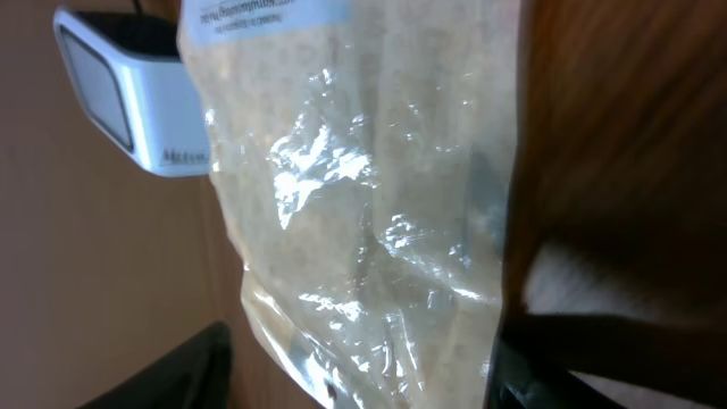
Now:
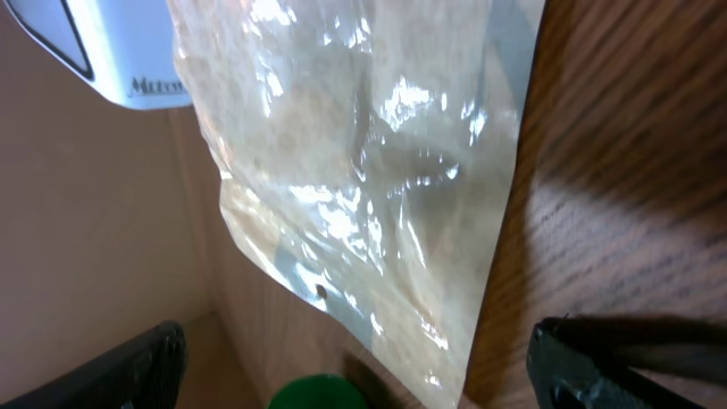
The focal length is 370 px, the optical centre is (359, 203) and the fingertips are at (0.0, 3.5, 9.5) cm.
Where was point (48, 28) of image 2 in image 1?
[105, 113]
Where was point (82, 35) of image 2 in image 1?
[129, 117]
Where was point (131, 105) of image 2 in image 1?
[160, 172]
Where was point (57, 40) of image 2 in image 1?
[110, 122]
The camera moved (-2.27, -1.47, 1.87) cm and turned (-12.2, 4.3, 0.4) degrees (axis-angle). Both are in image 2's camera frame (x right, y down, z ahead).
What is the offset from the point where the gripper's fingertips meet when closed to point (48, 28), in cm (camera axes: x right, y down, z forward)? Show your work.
Same point in image 1: (105, 113)
Lens distortion: small
With the camera's turn undone = (105, 113) rotated by (12.2, -4.3, -0.4) degrees = (37, 17)
Parallax in x = 37 − 48 = -11 px
Pixels from centre = 37 − 359 = -322 px
Depth = (focal length × move right − pixels from centre × move ahead) / parallax = (370 × (-2.27) − (-322) × 1.87) / (-11) = (-839.9 − (-602.14)) / (-11) = -237.76 / (-11) = 21.6 cm
Right of the camera ≈ -18.4 cm
Down from the camera ≈ -10.3 cm
From the fingertips = (right, down, depth) − fingertips = (-18.4, -10.3, 21.6) − (0.0, 3.5, 9.5) = (-18.4, -13.8, 12.1) cm
Between the fingers? no
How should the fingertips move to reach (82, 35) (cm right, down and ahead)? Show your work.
Same point in image 1: (129, 117)
Lens distortion: small
With the camera's turn undone = (129, 117) rotated by (12.2, -4.3, -0.4) degrees = (67, 23)
Parallax in x = 67 − 82 = -15 px
Pixels from centre = 67 − 359 = -292 px
Depth = (focal length × move right − pixels from centre × move ahead) / parallax = (370 × (-2.27) − (-292) × 1.87) / (-15) = (-839.9 − (-546.04)) / (-15) = -293.86 / (-15) = 19.6 cm
Right of the camera ≈ -14.9 cm
Down from the camera ≈ -9.0 cm
From the fingertips = (right, down, depth) − fingertips = (-14.9, -9.0, 19.6) − (0.0, 3.5, 9.5) = (-14.9, -12.5, 10.1) cm
Between the fingers? no
